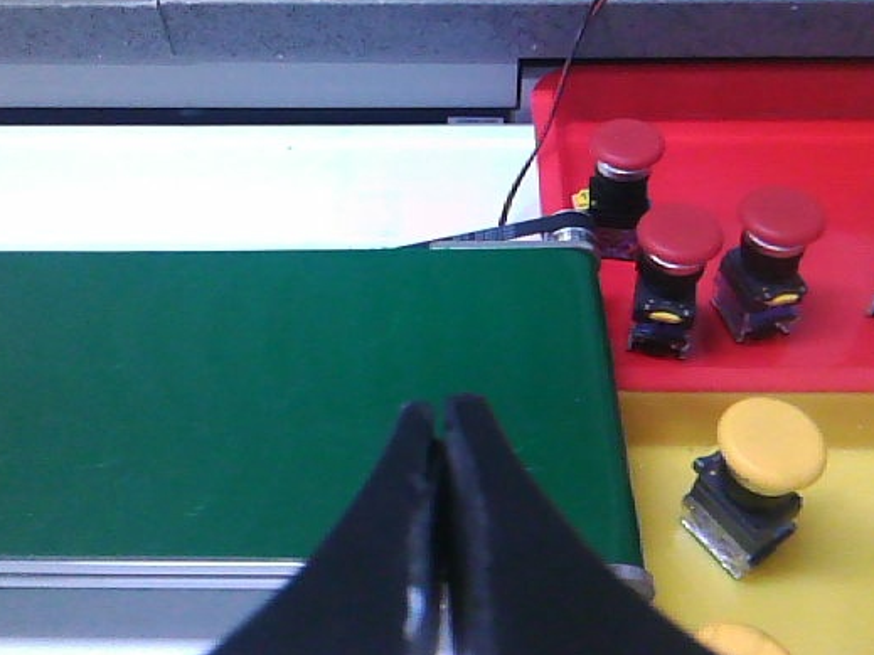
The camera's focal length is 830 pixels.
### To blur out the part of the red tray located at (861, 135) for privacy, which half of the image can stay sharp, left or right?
left

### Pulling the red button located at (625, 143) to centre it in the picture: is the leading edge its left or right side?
left

